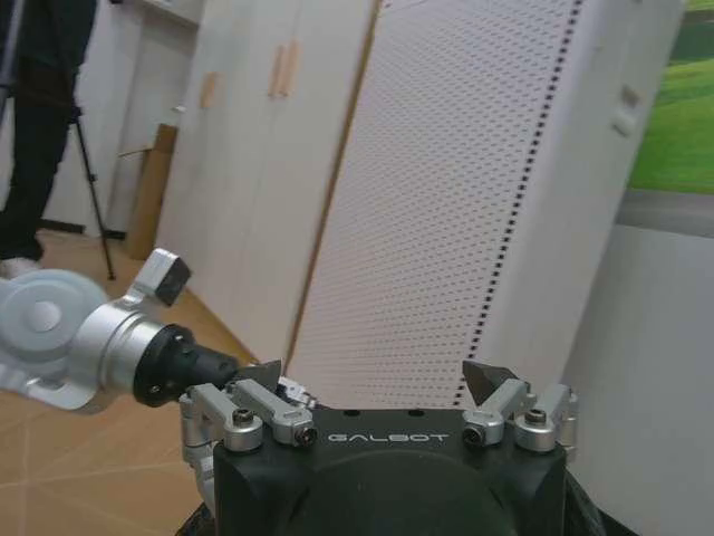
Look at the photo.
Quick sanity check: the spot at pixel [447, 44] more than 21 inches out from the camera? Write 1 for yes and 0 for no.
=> 1
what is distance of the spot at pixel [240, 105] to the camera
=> The range from the camera to the spot at pixel [240, 105] is 153.2 centimetres.
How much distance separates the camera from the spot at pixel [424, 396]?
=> The spot at pixel [424, 396] appears at a camera distance of 74.7 centimetres.
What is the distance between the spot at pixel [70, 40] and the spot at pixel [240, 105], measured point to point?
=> The distance of the spot at pixel [70, 40] from the spot at pixel [240, 105] is about 70.6 centimetres.
